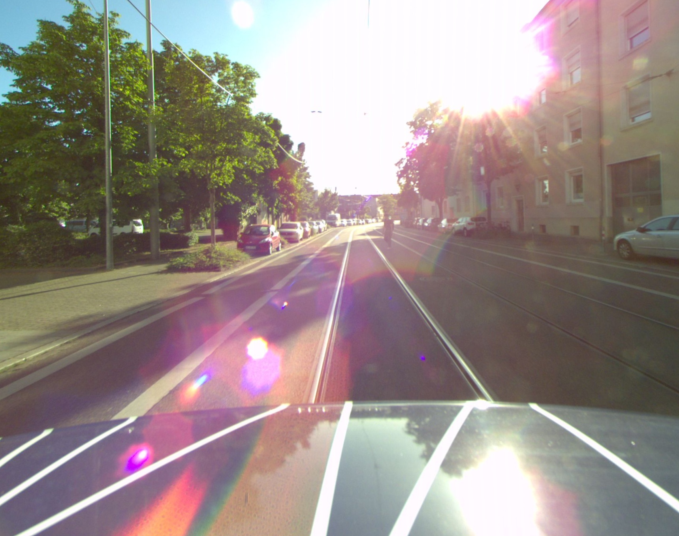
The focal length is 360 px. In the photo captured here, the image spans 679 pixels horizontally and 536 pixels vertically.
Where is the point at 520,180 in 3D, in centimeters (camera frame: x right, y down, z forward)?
(1310, -627, 2491)

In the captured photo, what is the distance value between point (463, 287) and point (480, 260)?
5.32 meters

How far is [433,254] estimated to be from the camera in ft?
50.9

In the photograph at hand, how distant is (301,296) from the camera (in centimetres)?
815

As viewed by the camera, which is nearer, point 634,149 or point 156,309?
point 156,309

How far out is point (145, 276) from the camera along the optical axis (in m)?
11.3

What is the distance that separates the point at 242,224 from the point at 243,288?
1608cm

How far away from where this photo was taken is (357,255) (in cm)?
1607

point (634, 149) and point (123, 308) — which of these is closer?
point (123, 308)

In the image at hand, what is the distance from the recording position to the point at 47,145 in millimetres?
12461

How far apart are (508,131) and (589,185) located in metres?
10.8

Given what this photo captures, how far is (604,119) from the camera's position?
623 inches

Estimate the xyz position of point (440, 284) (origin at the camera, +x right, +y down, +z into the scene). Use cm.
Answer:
(252, 37, 893)

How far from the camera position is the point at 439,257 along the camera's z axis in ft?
46.7

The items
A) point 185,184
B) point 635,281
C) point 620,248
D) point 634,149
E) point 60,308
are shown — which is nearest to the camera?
point 60,308

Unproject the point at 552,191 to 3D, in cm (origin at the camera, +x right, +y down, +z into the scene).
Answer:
(1290, -462, 2093)

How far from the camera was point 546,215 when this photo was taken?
21873 millimetres

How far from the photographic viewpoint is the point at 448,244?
20.5 meters

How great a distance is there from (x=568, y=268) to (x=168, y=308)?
1076cm

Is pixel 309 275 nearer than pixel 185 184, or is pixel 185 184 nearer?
pixel 309 275

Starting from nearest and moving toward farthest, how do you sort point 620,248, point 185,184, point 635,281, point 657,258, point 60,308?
point 60,308 < point 635,281 < point 657,258 < point 620,248 < point 185,184

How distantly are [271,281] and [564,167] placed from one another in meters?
18.3

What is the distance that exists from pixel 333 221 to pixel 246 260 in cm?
5286
